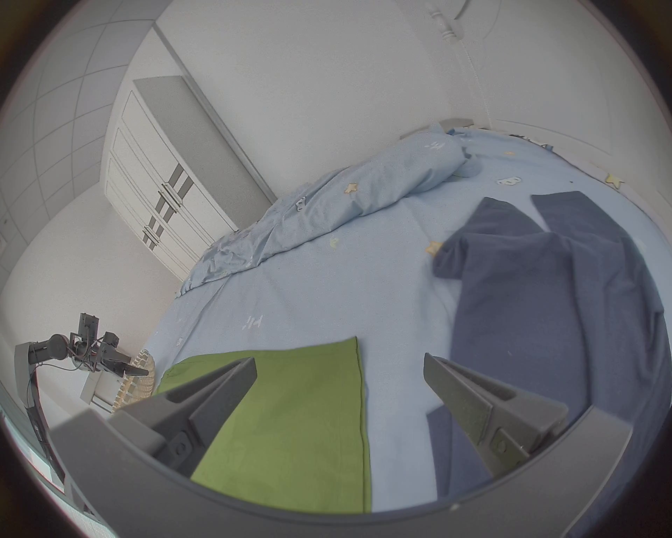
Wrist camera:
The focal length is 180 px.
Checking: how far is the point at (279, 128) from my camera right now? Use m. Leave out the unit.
1.124

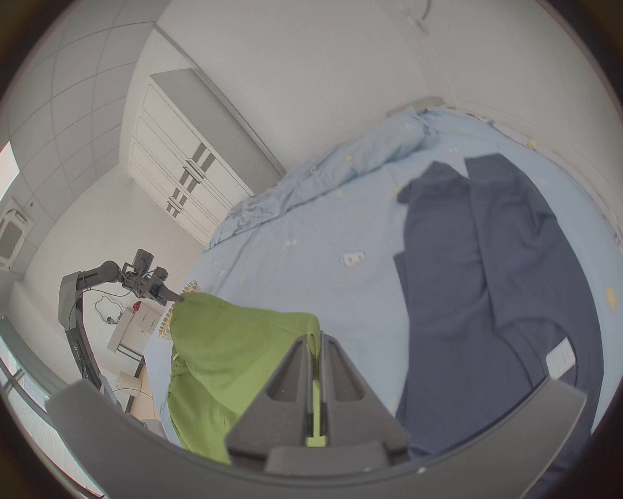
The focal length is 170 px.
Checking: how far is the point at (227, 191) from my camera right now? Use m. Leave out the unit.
1.443

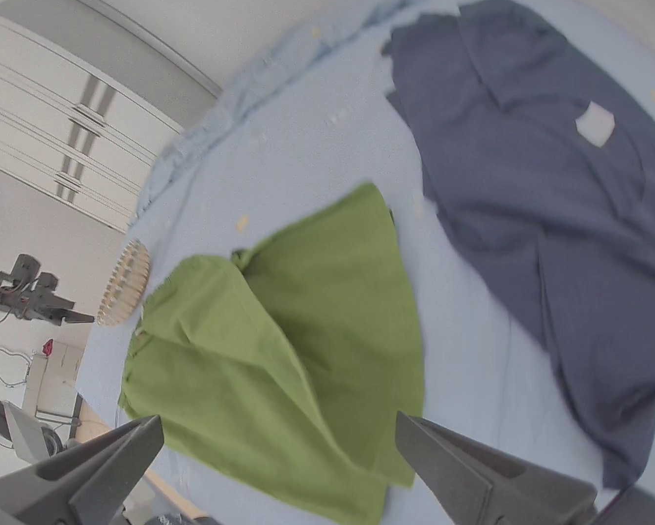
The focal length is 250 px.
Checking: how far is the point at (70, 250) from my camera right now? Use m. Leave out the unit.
1.883

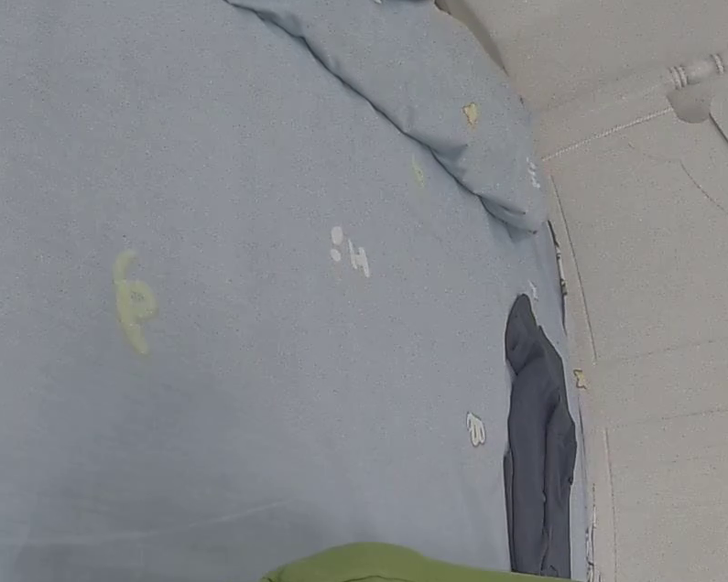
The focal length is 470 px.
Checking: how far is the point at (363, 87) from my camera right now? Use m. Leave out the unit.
0.522

